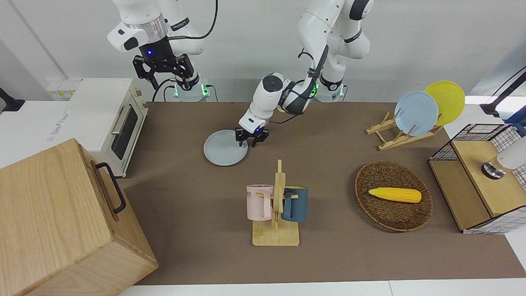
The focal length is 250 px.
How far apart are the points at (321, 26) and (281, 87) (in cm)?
23.2
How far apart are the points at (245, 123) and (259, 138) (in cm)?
19.1
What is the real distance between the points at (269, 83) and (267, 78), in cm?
2.1
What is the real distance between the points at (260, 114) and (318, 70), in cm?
24.7
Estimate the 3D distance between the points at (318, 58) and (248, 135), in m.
0.386
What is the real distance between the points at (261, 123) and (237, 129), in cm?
13.1
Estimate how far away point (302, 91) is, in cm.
87.8
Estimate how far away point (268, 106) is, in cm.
84.5
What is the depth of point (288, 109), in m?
0.909
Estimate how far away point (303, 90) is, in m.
0.877
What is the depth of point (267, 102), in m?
0.832
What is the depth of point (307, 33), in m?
0.819
